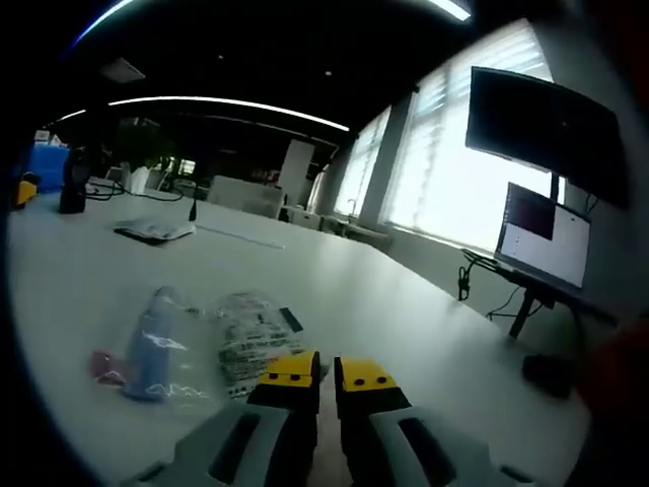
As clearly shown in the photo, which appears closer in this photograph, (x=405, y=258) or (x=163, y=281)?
(x=163, y=281)

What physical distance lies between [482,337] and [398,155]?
219.5cm

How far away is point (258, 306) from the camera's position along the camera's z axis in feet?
0.641

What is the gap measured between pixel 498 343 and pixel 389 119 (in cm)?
298.0

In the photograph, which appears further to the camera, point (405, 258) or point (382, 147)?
point (382, 147)

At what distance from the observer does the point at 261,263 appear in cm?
34.1

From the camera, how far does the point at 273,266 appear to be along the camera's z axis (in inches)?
13.54

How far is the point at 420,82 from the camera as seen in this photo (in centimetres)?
192.6

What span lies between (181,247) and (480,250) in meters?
1.269

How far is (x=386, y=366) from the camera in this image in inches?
6.59

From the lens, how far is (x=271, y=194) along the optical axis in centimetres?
112.1

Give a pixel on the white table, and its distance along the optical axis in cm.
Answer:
[406,315], 30.7 cm

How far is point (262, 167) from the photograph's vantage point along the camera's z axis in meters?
4.765

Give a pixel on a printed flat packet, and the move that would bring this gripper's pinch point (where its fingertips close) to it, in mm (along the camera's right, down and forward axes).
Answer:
(248, 335), offset (-80, 11, 20)

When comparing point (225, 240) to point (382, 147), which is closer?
point (225, 240)

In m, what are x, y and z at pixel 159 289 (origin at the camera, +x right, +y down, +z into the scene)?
(-0.173, 0.038, 0.154)

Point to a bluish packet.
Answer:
[152, 350]

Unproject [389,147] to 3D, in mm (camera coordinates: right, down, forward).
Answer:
(625, -1223, 2304)

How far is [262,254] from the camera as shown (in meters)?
0.392

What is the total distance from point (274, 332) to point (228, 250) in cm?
24.2
